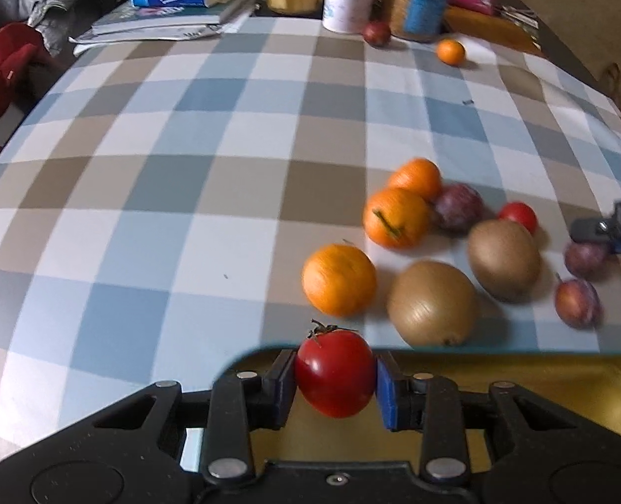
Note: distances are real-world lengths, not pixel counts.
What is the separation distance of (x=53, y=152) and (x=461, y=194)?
385 millimetres

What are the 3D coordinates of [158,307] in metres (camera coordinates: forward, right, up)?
(0.226, -0.100, -0.035)

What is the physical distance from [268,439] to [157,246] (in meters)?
0.152

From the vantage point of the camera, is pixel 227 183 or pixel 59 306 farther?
pixel 227 183

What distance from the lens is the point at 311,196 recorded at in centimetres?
28.0

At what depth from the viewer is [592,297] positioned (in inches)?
8.10

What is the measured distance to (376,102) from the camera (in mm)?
353

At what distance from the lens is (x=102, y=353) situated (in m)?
0.206

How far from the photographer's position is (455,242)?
26.3cm

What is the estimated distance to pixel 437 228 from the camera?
0.877ft

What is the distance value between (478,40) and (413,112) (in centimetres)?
24.7

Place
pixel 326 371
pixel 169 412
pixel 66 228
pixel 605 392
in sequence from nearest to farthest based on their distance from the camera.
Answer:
pixel 169 412 → pixel 326 371 → pixel 605 392 → pixel 66 228

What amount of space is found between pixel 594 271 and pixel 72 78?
2.124 ft

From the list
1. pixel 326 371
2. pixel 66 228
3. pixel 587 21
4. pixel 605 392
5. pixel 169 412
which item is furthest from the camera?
pixel 587 21

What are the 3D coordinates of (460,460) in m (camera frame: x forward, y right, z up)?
(0.057, 0.028, -0.039)

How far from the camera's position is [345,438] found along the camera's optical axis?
0.185m

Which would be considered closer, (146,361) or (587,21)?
(146,361)

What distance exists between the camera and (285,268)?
246mm

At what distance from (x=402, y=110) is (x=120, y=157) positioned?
27.5cm

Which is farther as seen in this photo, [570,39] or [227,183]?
[570,39]

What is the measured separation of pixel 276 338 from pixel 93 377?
0.406ft

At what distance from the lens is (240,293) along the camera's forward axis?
9.20 inches

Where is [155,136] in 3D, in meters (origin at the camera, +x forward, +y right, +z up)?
(0.315, -0.146, 0.109)
